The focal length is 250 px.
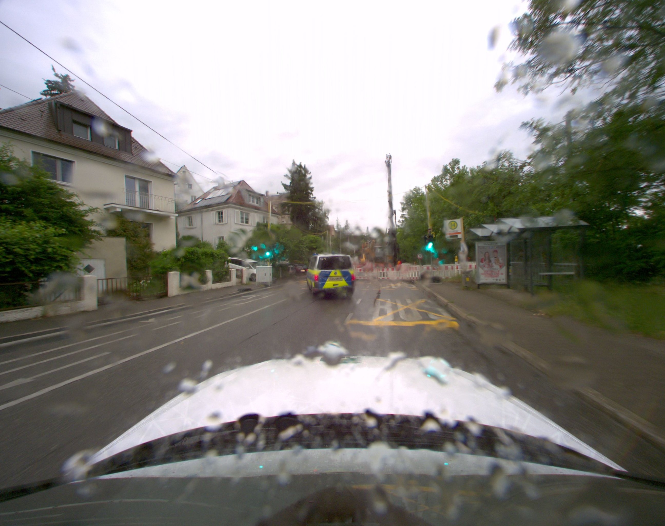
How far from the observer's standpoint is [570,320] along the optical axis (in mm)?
5556

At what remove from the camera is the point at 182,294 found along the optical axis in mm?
12376

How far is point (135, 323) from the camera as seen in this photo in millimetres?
6651

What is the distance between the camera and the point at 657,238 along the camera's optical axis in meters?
8.85

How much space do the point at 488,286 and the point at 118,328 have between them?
1393cm

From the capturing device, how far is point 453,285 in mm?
13523

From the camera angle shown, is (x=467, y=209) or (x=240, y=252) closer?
(x=467, y=209)

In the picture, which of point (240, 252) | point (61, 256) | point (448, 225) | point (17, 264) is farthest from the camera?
point (240, 252)

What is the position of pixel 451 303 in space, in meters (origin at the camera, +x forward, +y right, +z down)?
(8.30, 3.83, 1.38)

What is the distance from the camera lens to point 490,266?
38.4 ft

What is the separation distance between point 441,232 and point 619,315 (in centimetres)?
1856

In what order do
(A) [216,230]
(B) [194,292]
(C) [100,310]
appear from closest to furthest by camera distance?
(C) [100,310], (B) [194,292], (A) [216,230]

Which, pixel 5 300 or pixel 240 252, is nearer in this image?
pixel 5 300

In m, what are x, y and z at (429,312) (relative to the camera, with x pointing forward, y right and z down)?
(7.50, 2.79, 1.53)

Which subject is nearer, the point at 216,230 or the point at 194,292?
the point at 194,292

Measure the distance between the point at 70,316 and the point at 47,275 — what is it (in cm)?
137

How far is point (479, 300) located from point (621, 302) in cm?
340

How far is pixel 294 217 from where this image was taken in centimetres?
4744

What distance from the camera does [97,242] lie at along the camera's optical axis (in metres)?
11.0

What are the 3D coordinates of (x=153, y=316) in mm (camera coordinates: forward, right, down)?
(7786, -5750, 1678)

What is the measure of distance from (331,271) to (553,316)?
696 centimetres

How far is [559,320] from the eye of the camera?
18.5 feet

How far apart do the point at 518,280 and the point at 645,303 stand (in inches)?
193
